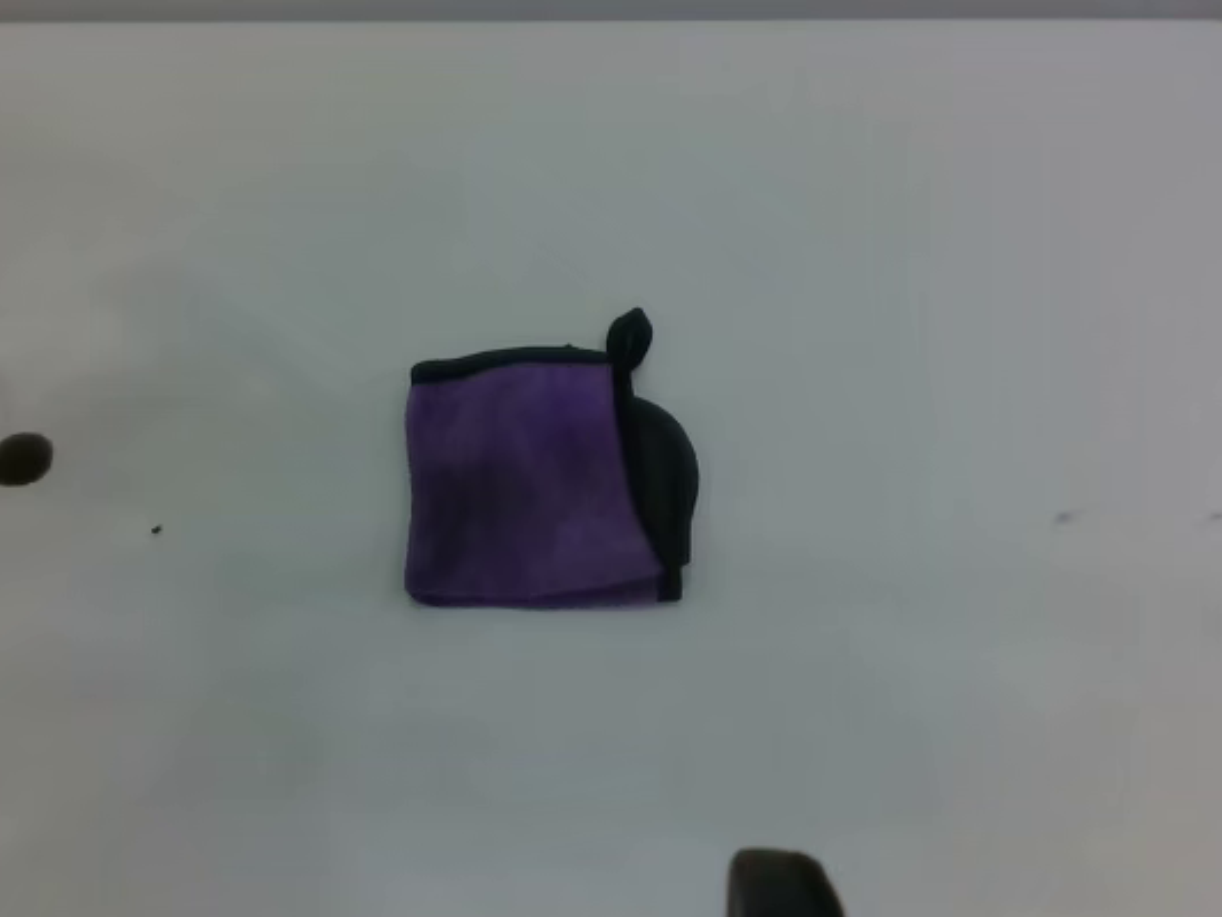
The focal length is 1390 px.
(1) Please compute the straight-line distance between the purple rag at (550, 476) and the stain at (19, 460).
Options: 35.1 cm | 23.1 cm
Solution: 23.1 cm
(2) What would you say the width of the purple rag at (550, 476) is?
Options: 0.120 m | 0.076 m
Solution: 0.120 m
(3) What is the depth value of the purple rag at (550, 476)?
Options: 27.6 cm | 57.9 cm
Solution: 57.9 cm
